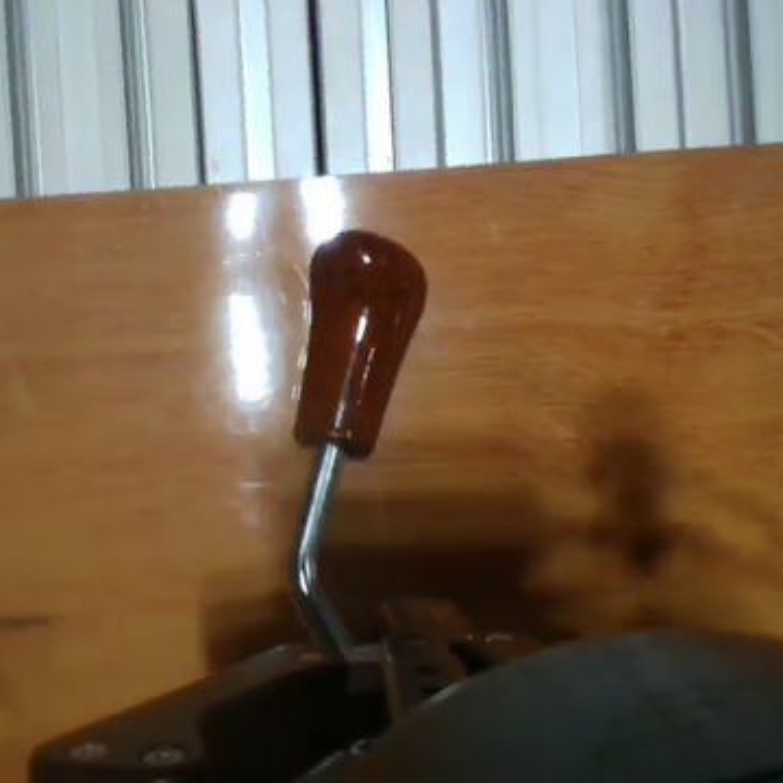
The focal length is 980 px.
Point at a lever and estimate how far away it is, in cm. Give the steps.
Pixel: (366, 272)
Endpoints: (298, 608), (377, 236)
Size in the image = sqrt((377 - 298)^2 + (608 - 236)^2) = 380 px
Real size: about 14.1 cm
Depth = focal length * real size / size in the image = 980 * 14.1 / 380 = 36.4 cm
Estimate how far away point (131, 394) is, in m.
0.381
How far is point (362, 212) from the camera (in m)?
0.377
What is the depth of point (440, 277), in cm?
37.6
